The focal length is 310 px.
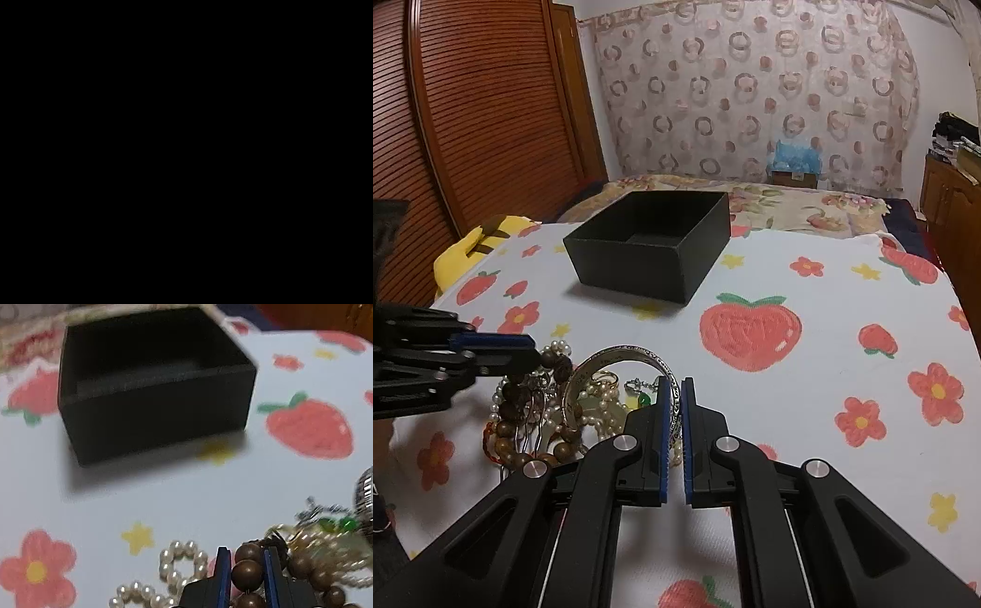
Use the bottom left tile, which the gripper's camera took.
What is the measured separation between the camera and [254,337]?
34.6cm

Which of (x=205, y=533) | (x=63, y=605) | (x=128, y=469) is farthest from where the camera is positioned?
(x=128, y=469)

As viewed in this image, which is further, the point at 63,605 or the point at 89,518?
the point at 89,518

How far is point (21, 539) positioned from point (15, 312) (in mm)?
1997

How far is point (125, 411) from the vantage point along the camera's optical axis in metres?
0.182

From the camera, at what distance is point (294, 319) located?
1589 mm

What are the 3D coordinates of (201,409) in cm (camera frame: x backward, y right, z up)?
(-20.2, 1.0, 3.1)

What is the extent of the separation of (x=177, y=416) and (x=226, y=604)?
0.448ft

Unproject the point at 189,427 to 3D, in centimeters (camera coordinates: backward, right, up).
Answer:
(-20.9, 0.2, 2.0)

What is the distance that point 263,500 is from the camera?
0.187m

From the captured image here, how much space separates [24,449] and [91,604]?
13.7 cm

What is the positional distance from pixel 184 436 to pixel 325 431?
0.116 metres

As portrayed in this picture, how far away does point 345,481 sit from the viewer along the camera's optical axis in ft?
0.643

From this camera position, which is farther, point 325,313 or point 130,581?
point 325,313

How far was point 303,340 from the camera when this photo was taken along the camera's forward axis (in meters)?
0.350

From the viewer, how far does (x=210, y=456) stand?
21.2 cm

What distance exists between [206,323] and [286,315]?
65.71 inches

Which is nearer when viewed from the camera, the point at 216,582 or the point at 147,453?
the point at 216,582

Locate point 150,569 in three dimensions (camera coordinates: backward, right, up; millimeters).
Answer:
(-157, -21, -60)

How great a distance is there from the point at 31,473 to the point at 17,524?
0.042 m

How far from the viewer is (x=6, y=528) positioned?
17.2cm

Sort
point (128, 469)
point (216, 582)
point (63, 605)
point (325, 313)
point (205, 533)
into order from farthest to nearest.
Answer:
point (325, 313)
point (128, 469)
point (205, 533)
point (63, 605)
point (216, 582)

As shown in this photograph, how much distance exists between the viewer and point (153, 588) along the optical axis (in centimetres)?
14.7
